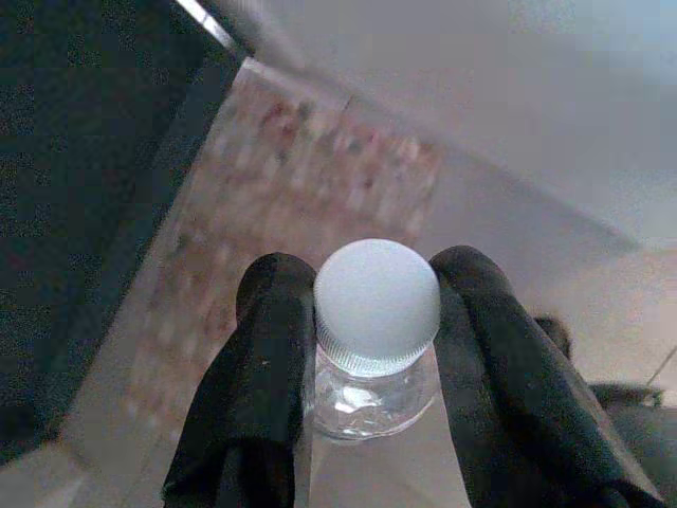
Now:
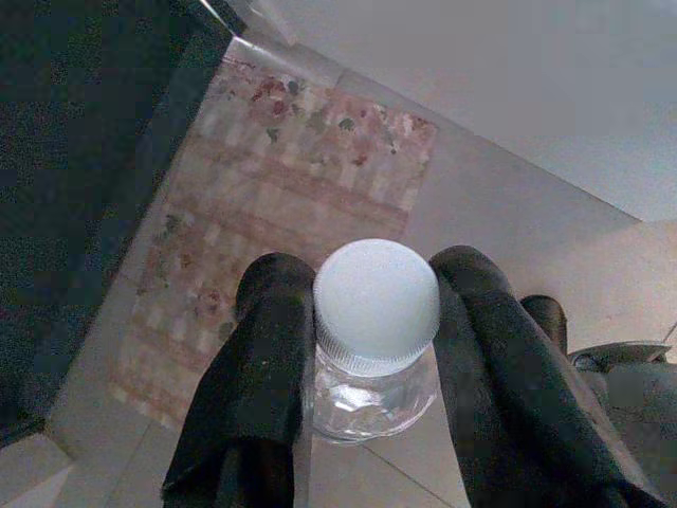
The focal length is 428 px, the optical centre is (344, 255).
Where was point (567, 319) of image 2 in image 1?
[571, 340]
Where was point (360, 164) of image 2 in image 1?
[368, 187]
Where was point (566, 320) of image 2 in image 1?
[570, 341]
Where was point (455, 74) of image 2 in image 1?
[462, 107]
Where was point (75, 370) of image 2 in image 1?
[88, 384]
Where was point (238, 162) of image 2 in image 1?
[248, 183]
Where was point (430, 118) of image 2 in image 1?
[436, 143]
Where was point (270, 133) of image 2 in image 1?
[280, 155]
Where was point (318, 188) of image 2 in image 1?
[327, 210]
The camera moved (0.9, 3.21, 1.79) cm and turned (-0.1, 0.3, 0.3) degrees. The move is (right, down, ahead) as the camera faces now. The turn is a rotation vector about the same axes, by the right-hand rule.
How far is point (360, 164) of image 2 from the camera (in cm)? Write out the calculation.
In image 1: (368, 187)
Lens distortion: small
Corrected for the turn = (368, 187) rotated by (0.1, -0.3, -0.3) degrees = (365, 186)
Shift in y = 186 − 164 = 22 px
Pixels from centre = 186 − 255 = -69 px
Depth = (focal length × move down − pixels from centre × move ahead) / shift = (428 × 3.21 − (-69) × 1.79) / 22 = (1373.88 − (-123.51)) / 22 = 1497.39 / 22 = 68.1 cm
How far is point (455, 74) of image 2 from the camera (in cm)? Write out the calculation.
In image 1: (462, 107)
Lens distortion: small
Corrected for the turn = (462, 107) rotated by (0.1, -0.3, -0.3) degrees = (459, 106)
Shift in y = 106 − 74 = 32 px
Pixels from centre = 106 − 255 = -149 px
Depth = (focal length × move down − pixels from centre × move ahead) / shift = (428 × 3.21 − (-149) × 1.79) / 32 = (1373.88 − (-266.71)) / 32 = 1640.59 / 32 = 51.3 cm
